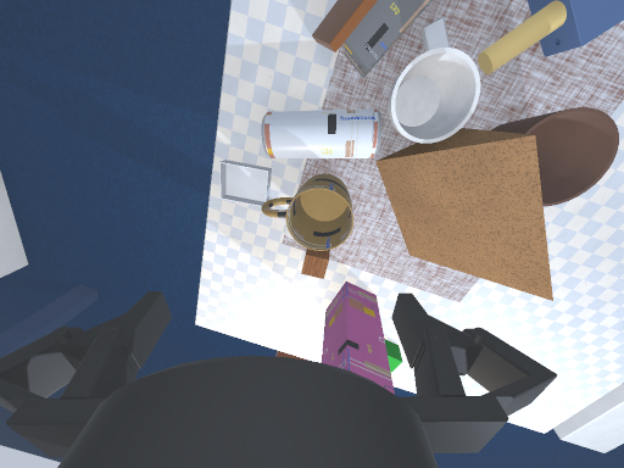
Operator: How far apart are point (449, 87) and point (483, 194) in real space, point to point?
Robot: 5.1 inches.
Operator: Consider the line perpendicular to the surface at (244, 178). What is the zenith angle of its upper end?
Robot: 0°.
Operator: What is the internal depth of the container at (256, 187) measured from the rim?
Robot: 0.7 inches.
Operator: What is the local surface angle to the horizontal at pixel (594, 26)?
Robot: 0°.
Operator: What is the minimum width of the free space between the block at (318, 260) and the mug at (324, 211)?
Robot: 1.6 inches.
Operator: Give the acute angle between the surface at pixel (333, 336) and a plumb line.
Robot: 0°.
